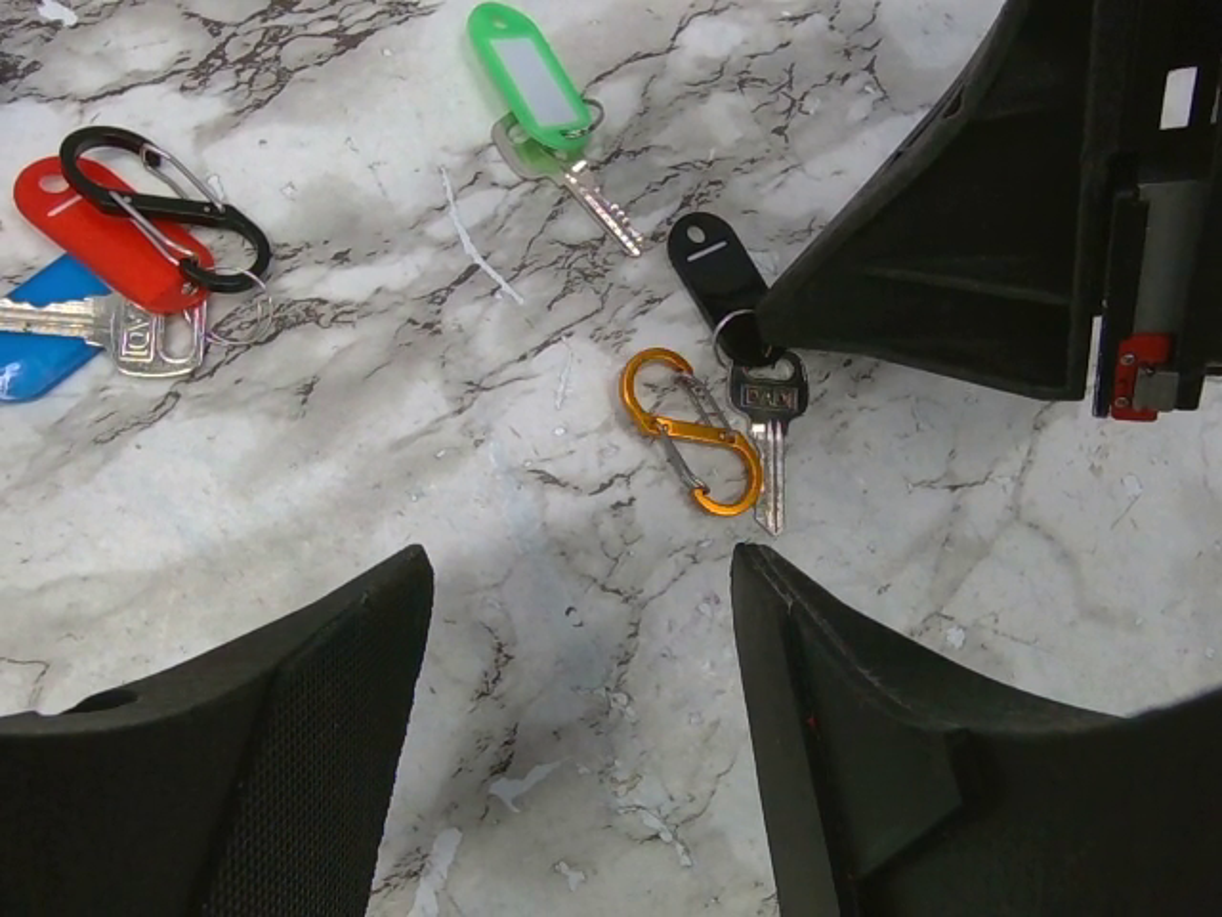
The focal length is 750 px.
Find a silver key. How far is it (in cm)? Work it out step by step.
Position in the image: (527, 157)
Edge pixels: (493, 126), (630, 224)
Apparent size = √((630 - 493)² + (224 - 126)²) = 168 px
Real size ≈ 4.6 cm
Depth = focal length × real size / apparent size = 750 × 4.6 / 168 = 20.5 cm
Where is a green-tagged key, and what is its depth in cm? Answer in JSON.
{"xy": [527, 75], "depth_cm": 20.4}
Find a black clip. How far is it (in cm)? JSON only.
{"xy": [146, 209], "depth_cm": 17.4}
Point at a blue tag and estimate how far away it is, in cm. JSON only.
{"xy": [35, 362], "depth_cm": 17.0}
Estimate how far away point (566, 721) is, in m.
0.190
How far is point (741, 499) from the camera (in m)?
0.206
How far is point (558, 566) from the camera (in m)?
0.194
